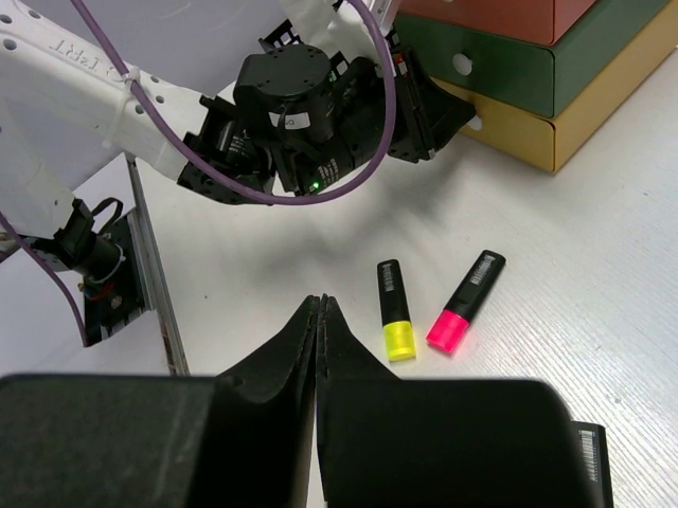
distance the yellow bottom drawer at (542, 142) to the yellow highlighter pen at (396, 323): 22 cm
the yellow bottom drawer camera range: 39 cm
